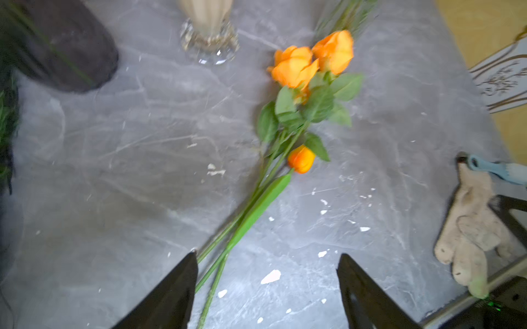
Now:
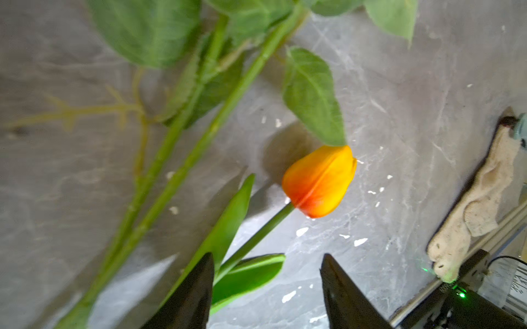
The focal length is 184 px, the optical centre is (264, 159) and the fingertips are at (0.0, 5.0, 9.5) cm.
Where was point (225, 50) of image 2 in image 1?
[286, 135]
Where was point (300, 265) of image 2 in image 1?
[326, 233]
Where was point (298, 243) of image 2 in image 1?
[322, 218]
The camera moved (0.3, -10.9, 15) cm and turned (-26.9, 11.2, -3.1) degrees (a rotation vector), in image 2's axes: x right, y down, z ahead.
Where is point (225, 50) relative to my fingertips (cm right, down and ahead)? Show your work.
Same point in image 1: (286, 135)
Lens distortion: small
With the camera's turn undone = (286, 135) rotated by (26.9, -11.2, 3.1) degrees = (254, 34)
Shift in x = 254 - 225 = 29 px
Pixels from centre = 254 - 264 = -10 px
Depth = (focal length * move right - pixels from centre * move ahead) / shift = (184 * 0.3 - (-10) * 15) / 29 = (55.2 - (-150)) / 29 = 205.2 / 29 = 7.1 cm
Right of the camera: about -1.5 cm
Down from the camera: about -4.0 cm
From the fingertips = (right, down, depth) - fingertips = (-1.5, -4.0, 7.1) - (0.0, 5.0, 9.5) = (-1.5, -9.0, -2.4) cm
Would the fingertips close on that exact spot? no
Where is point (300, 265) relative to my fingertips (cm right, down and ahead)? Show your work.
Same point in image 1: (326, 233)
Lens distortion: small
With the camera's turn undone = (326, 233) rotated by (26.9, -11.2, 3.1) degrees = (283, 144)
Shift in y = 144 - 265 = -121 px
Pixels from centre = 144 - 159 = -15 px
Depth = (focal length * move down - pixels from centre * move ahead) / shift = (184 * (-10.9) - (-15) * 15) / (-121) = (-2005.6 - (-225)) / (-121) = -1780.6 / (-121) = 14.7 cm
Right of the camera: about 2.9 cm
Down from the camera: about 7.9 cm
From the fingertips = (right, down, depth) - fingertips = (2.9, 7.9, 14.7) - (0.0, 5.0, 9.5) = (2.9, 2.9, 5.2) cm
Would the fingertips close on that exact spot? no
